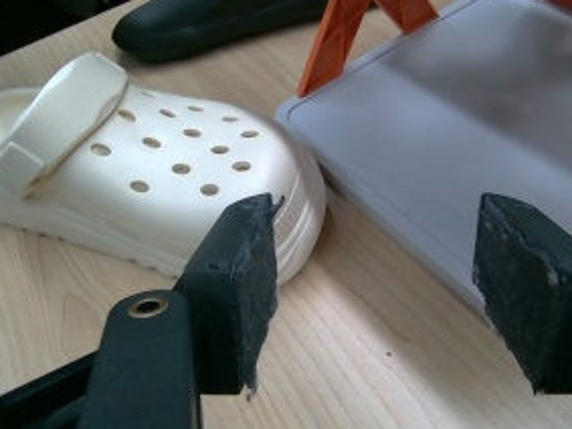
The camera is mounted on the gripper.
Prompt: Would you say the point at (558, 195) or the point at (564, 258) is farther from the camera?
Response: I'd go with the point at (558, 195).

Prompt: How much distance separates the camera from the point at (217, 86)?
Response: Somewhere near 36.9 cm.

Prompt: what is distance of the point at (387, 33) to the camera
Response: 37.0 cm or so.

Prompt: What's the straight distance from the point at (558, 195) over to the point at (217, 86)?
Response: It's about 26.9 cm.

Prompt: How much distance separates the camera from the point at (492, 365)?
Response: 19.5 cm from the camera.

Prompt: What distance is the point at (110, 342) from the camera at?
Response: It's about 6.4 cm away.

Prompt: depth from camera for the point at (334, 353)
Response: Roughly 21.6 cm from the viewpoint.

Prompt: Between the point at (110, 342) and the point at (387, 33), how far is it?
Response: 37.0 cm

